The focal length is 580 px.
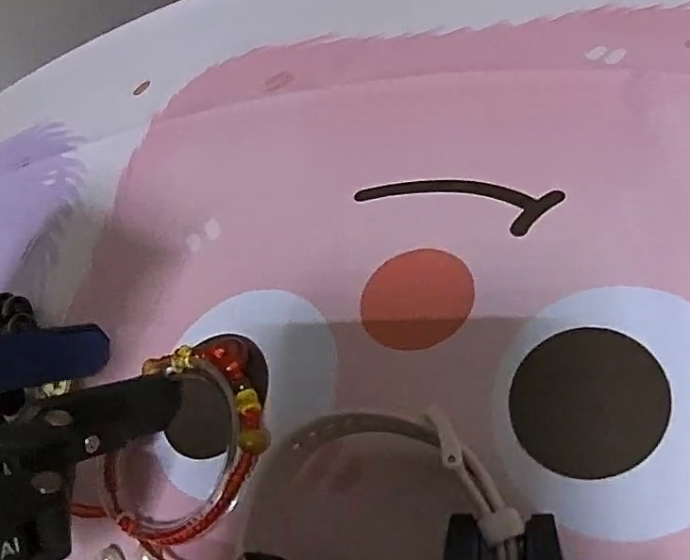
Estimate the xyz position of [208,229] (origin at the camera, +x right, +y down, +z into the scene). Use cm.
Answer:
(-5.3, -2.0, 22.0)

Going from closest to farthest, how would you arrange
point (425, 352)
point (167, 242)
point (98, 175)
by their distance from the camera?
point (425, 352) < point (167, 242) < point (98, 175)

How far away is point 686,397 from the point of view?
0.397 ft

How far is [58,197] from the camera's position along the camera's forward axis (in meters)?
0.293

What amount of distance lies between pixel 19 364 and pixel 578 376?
0.558 feet

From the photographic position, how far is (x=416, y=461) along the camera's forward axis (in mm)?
139

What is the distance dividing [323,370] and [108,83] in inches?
11.73

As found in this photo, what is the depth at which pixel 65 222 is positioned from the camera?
27.3cm

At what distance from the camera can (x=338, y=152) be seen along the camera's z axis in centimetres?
21.7

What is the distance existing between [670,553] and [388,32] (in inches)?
9.59

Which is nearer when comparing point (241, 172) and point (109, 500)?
point (109, 500)

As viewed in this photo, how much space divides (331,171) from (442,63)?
0.226 ft

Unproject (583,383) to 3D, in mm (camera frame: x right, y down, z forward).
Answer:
(59, 25, 134)

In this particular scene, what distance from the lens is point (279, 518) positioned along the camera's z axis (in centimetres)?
14.4

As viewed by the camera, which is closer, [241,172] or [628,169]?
[628,169]

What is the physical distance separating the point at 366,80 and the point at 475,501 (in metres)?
0.183

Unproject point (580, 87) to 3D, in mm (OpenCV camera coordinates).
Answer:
(83, -75, 195)

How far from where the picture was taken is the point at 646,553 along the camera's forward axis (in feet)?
0.345

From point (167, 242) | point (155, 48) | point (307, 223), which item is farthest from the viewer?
point (155, 48)

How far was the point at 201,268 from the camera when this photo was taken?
20.9 cm

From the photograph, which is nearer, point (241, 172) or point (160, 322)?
point (160, 322)

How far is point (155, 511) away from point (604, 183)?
172 mm

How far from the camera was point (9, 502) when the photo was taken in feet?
0.318
